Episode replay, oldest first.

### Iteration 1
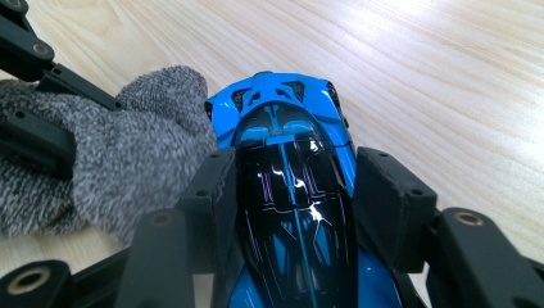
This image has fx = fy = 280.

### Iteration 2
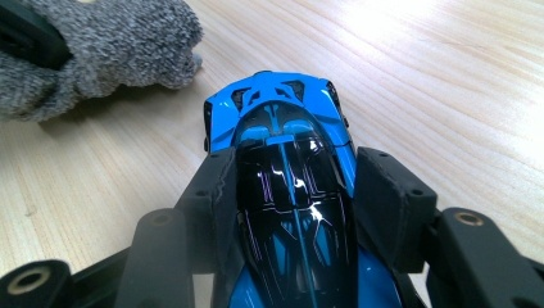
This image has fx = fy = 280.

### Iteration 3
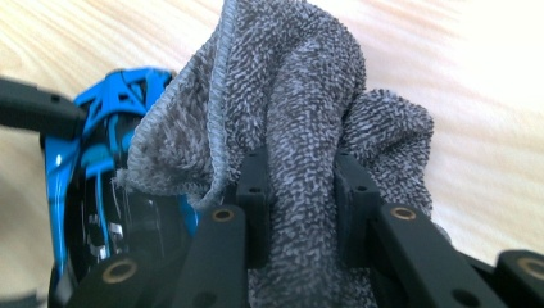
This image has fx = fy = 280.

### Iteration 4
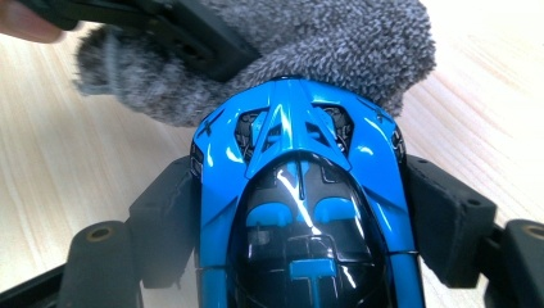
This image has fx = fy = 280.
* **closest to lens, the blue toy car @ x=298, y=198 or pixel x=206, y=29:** the blue toy car @ x=298, y=198
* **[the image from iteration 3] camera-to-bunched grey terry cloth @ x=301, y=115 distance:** 0.085 m
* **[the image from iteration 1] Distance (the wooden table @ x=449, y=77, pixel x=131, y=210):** 0.185 m
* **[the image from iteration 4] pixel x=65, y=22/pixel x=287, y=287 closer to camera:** pixel x=287, y=287
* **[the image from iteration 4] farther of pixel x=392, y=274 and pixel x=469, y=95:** pixel x=469, y=95
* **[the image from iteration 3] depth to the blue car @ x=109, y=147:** 0.117 m
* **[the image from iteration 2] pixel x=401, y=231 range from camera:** 0.068 m
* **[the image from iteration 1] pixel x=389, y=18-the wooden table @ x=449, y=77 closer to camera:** the wooden table @ x=449, y=77
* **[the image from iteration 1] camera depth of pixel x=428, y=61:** 0.177 m
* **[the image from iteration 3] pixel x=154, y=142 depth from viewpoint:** 0.080 m
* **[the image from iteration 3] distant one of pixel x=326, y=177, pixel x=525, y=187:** pixel x=525, y=187
